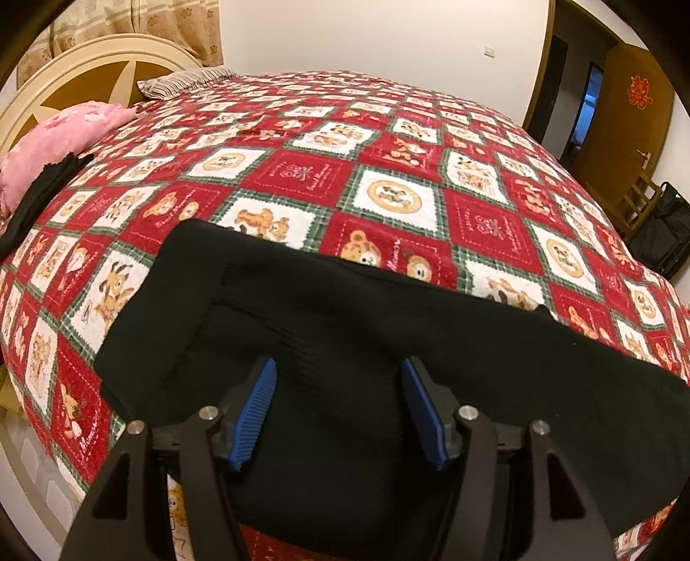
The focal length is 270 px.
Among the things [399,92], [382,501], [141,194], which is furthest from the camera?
[399,92]

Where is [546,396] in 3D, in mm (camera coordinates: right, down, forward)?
(109, 53, 98)

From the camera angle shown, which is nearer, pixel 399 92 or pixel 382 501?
pixel 382 501

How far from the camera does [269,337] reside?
0.12 m

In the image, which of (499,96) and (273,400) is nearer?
(273,400)

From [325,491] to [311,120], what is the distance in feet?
1.48

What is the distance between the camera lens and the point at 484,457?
0.05m

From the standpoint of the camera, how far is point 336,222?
0.19m

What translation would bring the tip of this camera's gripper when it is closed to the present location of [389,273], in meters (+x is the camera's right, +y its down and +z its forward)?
(0.029, -0.047, 0.014)

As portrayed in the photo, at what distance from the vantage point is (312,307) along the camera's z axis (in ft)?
0.41

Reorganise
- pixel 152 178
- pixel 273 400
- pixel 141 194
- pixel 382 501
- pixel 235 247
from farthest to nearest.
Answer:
pixel 152 178
pixel 141 194
pixel 235 247
pixel 273 400
pixel 382 501

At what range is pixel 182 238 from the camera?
135mm

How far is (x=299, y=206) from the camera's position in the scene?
20.3cm

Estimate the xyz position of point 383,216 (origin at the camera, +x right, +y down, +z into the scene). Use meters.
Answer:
(0.037, -0.063, 0.204)

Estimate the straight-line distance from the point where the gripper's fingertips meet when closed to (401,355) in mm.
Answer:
34

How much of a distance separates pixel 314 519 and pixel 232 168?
294 mm

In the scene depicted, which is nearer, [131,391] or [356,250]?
[131,391]

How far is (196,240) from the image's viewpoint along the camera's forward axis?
0.445 ft

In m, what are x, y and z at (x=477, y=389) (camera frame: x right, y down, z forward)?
(0.064, 0.043, 0.104)

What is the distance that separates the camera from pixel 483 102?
1439 mm

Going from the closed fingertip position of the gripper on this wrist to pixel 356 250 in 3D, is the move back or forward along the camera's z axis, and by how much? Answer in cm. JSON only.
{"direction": "forward", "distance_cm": 4.6}

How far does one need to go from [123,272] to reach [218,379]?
0.13 m

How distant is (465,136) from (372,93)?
1.260 ft

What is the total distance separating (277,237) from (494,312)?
148 mm

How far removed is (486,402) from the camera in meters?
0.10

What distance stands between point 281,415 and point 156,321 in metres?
0.08

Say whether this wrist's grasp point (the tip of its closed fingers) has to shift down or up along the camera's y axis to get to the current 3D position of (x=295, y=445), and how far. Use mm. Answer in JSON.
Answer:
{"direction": "down", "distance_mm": 24}
